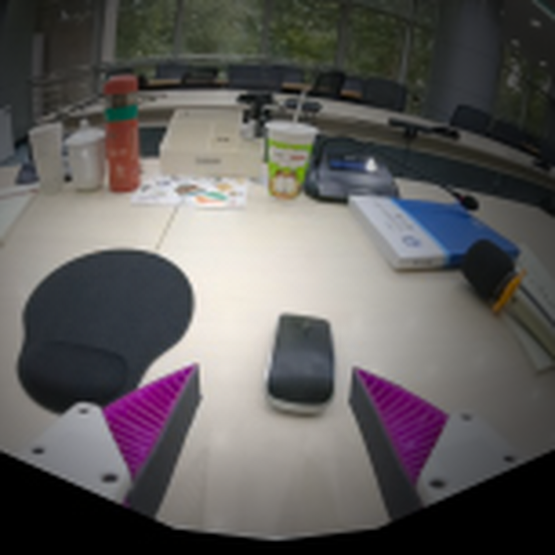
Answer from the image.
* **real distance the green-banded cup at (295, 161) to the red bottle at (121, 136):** 32 cm
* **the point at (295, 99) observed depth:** 157 cm
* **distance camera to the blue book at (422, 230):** 48 cm
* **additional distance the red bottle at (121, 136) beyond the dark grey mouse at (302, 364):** 22 cm
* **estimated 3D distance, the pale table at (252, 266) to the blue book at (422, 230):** 29 cm
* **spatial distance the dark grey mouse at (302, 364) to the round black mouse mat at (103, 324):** 20 cm
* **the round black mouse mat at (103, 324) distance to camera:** 29 cm
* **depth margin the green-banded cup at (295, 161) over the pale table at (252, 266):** 10 cm
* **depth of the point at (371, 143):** 163 cm
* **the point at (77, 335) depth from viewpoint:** 27 cm
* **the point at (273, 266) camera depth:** 41 cm
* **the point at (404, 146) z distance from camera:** 163 cm
